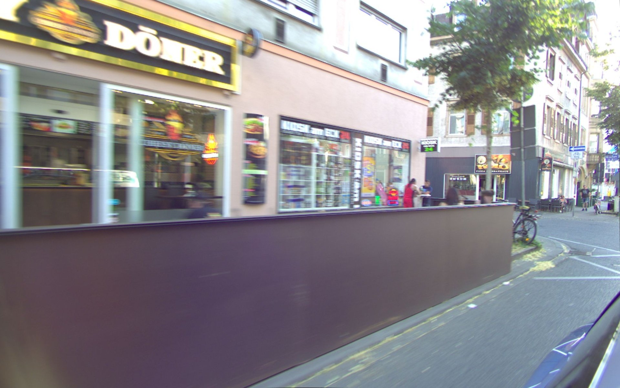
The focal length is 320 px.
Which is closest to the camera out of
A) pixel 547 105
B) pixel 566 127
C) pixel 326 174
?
pixel 326 174

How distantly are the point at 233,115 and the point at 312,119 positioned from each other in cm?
225

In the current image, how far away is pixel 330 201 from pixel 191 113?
4.89 m

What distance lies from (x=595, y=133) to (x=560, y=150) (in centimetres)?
1497

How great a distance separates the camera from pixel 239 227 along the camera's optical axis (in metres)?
7.14

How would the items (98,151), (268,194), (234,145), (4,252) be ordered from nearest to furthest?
(4,252)
(234,145)
(268,194)
(98,151)

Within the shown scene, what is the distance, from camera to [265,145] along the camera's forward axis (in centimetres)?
744

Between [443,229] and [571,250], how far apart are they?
639cm

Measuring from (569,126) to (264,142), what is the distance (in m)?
30.2

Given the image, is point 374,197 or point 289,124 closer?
point 289,124

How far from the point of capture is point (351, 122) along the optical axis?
931 cm

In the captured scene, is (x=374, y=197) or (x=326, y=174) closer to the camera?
(x=326, y=174)

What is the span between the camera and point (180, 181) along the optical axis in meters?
8.69

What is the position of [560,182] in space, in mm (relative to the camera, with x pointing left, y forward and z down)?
(-20015, 25210, -601)

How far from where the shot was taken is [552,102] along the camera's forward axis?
22617 mm

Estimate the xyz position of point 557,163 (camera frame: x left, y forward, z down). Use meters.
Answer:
(-18.77, 23.90, -1.95)

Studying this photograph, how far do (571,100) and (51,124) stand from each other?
33.7 meters

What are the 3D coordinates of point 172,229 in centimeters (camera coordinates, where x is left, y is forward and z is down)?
(143, 343, 40)

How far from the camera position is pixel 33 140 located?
28.5ft

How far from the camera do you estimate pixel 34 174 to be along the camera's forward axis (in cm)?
863

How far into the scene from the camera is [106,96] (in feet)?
17.8

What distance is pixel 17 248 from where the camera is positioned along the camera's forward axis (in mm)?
4904

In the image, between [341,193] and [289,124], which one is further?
[341,193]
